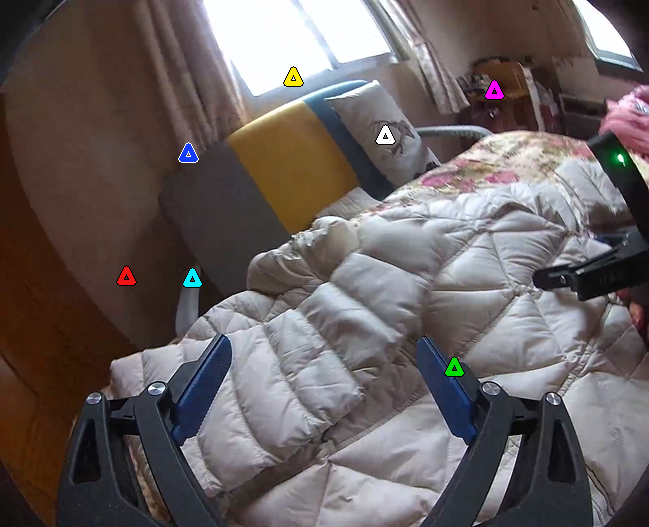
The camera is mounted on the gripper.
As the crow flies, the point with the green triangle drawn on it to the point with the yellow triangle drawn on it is 157.5 centimeters.
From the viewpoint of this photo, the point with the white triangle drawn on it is 90.3 centimeters away.
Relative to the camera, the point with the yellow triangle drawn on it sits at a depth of 111.9 centimeters.
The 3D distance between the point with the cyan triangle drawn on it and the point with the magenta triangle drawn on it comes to 238.2 centimeters.
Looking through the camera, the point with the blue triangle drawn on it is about 94.0 centimeters away.
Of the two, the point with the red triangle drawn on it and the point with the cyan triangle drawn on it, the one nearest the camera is the point with the cyan triangle drawn on it.
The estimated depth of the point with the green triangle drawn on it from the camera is 8.2 centimeters.
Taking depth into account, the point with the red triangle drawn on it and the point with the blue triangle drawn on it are 76.5 centimeters apart.
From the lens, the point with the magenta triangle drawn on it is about 123.0 centimeters away.
